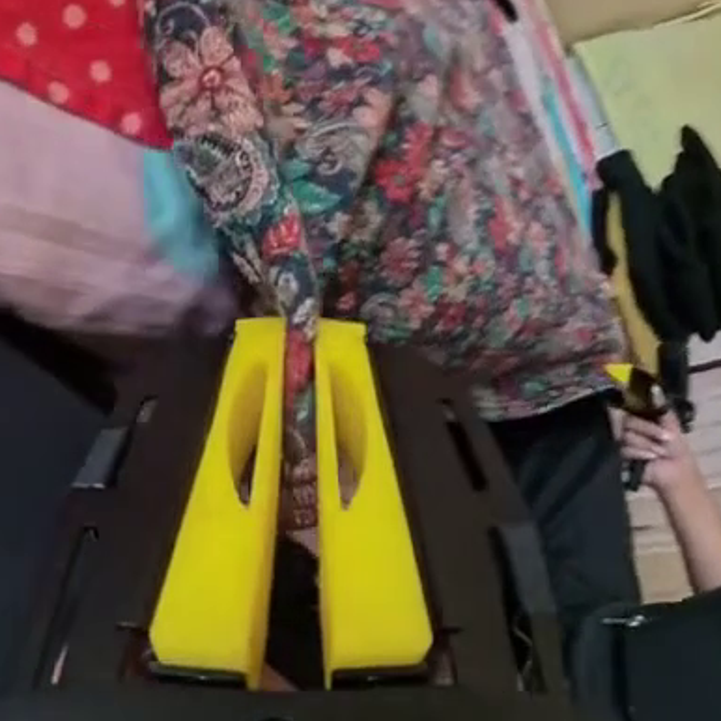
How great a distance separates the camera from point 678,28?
2.249m

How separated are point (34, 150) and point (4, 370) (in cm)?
8.4

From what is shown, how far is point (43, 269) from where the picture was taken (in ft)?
0.556

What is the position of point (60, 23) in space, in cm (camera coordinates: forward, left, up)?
(15.1, 10.9, 12.6)

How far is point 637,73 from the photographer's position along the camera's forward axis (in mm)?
2362

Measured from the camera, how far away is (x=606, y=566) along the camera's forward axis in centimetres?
62.3

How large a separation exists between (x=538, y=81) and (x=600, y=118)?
172.6 centimetres

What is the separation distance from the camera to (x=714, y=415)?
267.8cm

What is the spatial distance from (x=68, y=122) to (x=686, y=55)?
10.452ft

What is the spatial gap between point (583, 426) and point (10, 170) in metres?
0.782

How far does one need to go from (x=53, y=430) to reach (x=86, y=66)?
141 millimetres

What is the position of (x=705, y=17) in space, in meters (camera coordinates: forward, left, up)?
(2.183, -1.937, 1.810)

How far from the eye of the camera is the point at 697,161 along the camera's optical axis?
99.4 centimetres

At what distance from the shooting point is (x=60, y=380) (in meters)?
0.195

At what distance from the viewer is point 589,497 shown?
68.6 centimetres

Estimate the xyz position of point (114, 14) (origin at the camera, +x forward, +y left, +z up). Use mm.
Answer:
(170, 96, 140)

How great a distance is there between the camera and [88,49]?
0.162m
